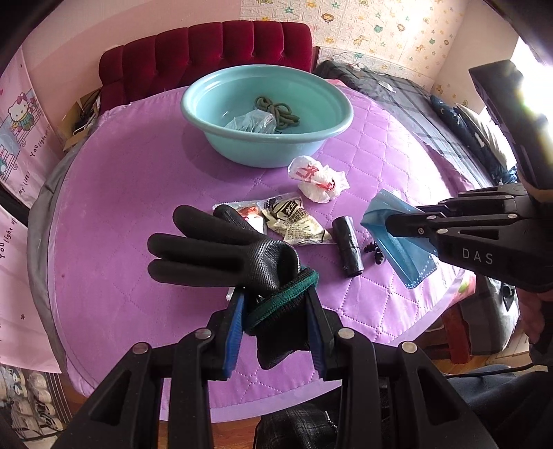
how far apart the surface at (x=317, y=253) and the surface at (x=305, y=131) About 24.7 cm.
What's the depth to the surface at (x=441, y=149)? About 82.7 cm.
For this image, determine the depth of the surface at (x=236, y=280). About 11.5 cm.
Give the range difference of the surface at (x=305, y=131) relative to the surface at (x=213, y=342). About 29.5 cm.
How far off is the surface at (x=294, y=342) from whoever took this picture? About 10.9 cm.
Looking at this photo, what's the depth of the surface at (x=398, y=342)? About 22.5 cm.
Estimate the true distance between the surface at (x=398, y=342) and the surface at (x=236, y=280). About 24.8 cm.
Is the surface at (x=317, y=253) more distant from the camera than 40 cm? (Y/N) N.
